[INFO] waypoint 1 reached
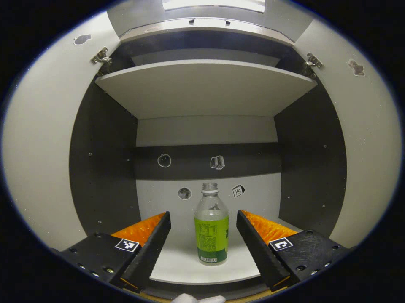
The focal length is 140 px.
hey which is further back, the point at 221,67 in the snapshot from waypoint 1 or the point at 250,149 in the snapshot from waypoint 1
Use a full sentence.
From the camera's viewpoint, the farther of the point at 221,67 in the snapshot from waypoint 1 and the point at 250,149 in the snapshot from waypoint 1 is the point at 250,149 in the snapshot from waypoint 1.
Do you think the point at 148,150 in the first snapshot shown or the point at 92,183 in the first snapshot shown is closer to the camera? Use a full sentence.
Of the two, the point at 148,150 in the first snapshot shown and the point at 92,183 in the first snapshot shown, the one nearest the camera is the point at 92,183 in the first snapshot shown.
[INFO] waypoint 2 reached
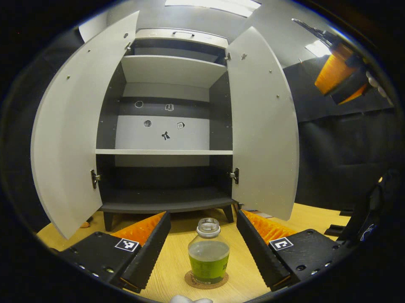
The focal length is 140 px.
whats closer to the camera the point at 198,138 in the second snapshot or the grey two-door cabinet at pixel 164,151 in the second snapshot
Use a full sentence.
Looking at the point at 198,138 in the second snapshot and the grey two-door cabinet at pixel 164,151 in the second snapshot, the camera sits closer to the grey two-door cabinet at pixel 164,151 in the second snapshot.
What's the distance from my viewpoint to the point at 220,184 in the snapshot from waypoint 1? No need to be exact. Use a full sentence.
The distance from the camera to the point at 220,184 in the snapshot from waypoint 1 comes out to 382 millimetres.
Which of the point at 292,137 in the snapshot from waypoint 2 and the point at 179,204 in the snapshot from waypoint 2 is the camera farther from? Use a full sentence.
Between the point at 292,137 in the snapshot from waypoint 2 and the point at 179,204 in the snapshot from waypoint 2, the one lying at greater depth is the point at 179,204 in the snapshot from waypoint 2.
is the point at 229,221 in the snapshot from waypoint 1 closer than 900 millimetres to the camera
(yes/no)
Yes.
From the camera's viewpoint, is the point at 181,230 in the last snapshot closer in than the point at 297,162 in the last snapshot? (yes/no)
No.
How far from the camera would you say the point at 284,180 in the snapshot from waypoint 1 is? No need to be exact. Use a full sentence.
The distance between the lens and the point at 284,180 in the snapshot from waypoint 1 is 374 millimetres.
